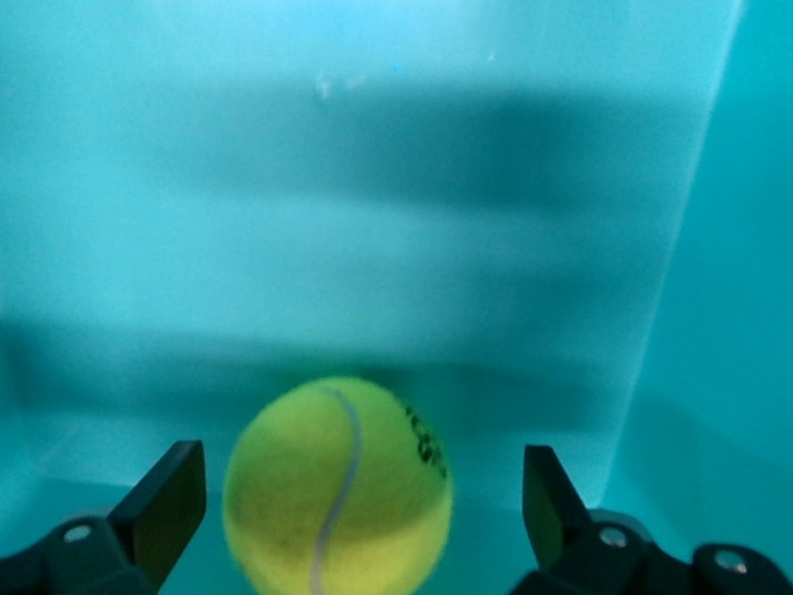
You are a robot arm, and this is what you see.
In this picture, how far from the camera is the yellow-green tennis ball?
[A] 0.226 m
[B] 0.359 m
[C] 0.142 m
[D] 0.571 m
C
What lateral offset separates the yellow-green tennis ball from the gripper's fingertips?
0.007 m left
